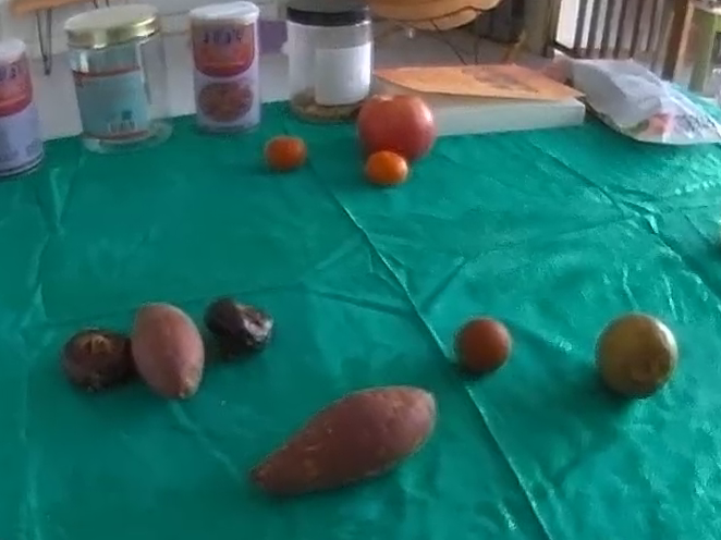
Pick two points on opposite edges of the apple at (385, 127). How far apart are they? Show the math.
Physical size: about 6.9 cm
Edge pixels: (356, 127), (437, 127)
Size in the image = 437 - 356 = 81 px
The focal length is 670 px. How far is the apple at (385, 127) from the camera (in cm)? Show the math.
Distance from the camera = focal length * physical size / size in the image = 670 * 6.9 / 81 = 57.1 cm
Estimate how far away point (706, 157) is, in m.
0.613
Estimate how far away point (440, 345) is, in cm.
39.1
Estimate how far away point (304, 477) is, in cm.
30.3
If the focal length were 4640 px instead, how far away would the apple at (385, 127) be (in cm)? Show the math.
Distance from the camera = focal length * physical size / size in the image = 4640 * 6.9 / 81 = 395.3 cm
